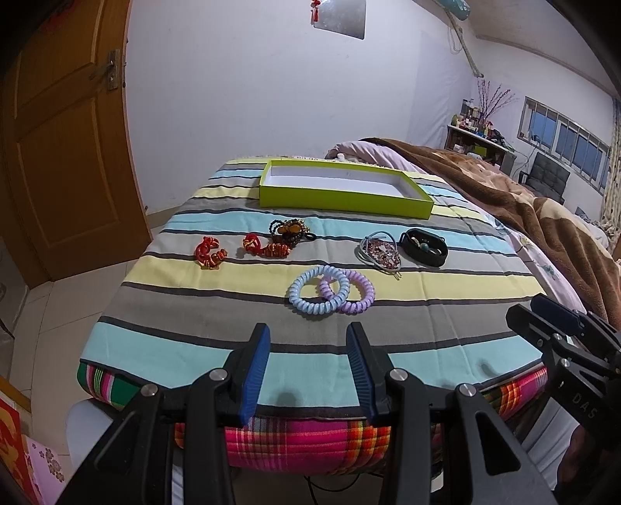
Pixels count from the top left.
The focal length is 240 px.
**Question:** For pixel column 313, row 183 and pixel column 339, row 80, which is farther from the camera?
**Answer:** pixel column 339, row 80

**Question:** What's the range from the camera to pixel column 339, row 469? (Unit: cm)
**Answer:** 12.1

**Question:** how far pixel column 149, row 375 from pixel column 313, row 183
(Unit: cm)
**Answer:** 39.1

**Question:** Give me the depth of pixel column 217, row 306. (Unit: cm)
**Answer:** 19.6

